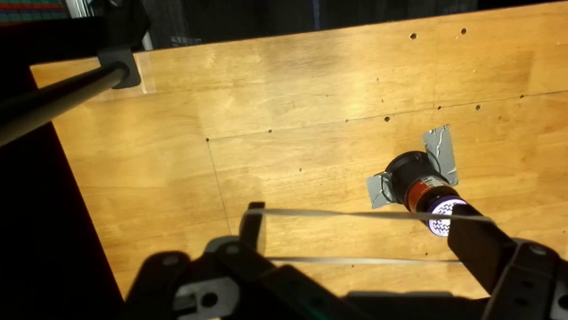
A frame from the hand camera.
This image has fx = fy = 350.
Prompt: need distance point column 321, row 116 to the dark pole @ column 83, row 89
Response: 33.5 cm.

Prompt: Straight-line distance, point column 361, row 191 to point column 397, row 108?
Response: 16.2 cm.

Prompt: How far from the camera would you say point column 484, row 129 is?
Response: 60.6 cm.

Prompt: Quick one: the dark pole @ column 83, row 89 nearer the lens than point column 281, row 11?
Response: Yes.

Prompt: At what distance from the camera does point column 502, row 228 appear?
Response: 69.9 cm.

Prompt: In three-dimensional space, how far apart are point column 484, row 129 and point column 281, row 11?
Response: 88.7 cm.

Prompt: Find the depth of point column 397, row 108.
Response: 57.7 cm.

